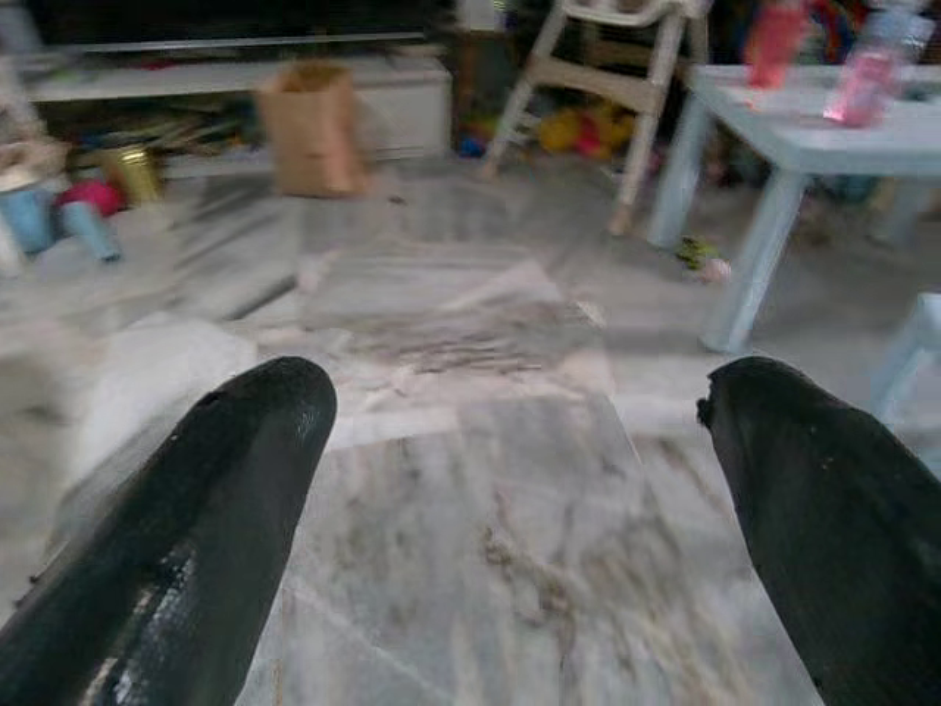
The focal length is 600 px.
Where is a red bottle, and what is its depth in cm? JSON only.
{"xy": [775, 40], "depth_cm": 124.1}
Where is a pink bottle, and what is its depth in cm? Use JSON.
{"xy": [863, 80], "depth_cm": 106.8}
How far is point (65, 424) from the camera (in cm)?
112.0
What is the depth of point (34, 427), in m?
1.114
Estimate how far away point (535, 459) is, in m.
1.078
